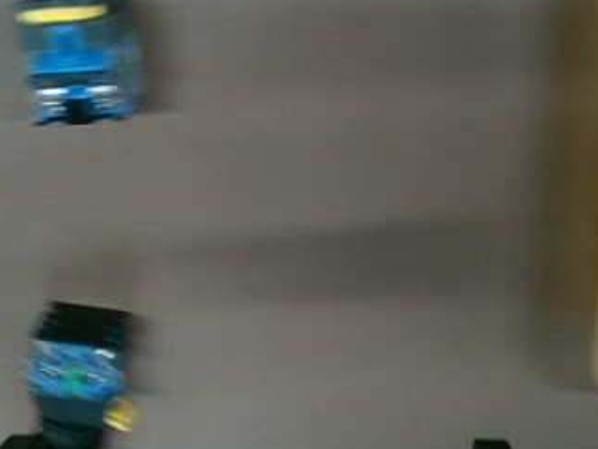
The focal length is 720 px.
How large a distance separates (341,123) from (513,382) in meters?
0.146

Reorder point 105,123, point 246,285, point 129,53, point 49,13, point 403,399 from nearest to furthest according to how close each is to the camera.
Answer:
point 49,13, point 129,53, point 105,123, point 246,285, point 403,399

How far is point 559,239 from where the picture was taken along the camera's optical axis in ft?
0.964

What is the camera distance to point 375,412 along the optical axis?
0.328 metres

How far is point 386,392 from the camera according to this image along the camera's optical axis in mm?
324

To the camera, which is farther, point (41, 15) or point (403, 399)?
point (403, 399)

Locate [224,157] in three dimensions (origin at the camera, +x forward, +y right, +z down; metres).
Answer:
(0.274, -0.028, -0.026)

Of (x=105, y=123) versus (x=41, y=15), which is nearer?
(x=41, y=15)

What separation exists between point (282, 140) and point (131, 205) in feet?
0.211

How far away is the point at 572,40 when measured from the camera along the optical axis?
0.259m

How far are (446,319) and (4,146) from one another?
7.48 inches

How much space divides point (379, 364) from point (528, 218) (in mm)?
90

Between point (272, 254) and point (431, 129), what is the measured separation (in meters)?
0.080

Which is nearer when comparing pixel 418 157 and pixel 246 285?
pixel 418 157

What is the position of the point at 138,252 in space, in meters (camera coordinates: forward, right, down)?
(0.290, -0.064, 0.011)

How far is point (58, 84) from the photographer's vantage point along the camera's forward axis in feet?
0.742

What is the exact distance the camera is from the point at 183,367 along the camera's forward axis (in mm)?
314

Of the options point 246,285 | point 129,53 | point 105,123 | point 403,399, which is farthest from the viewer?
point 403,399

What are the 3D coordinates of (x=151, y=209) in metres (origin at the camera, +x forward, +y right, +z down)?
(0.282, -0.057, -0.006)

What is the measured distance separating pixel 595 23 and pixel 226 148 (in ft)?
0.471

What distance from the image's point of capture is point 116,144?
27.1cm

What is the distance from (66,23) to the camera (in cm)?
21.6

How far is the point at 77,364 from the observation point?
0.278 m
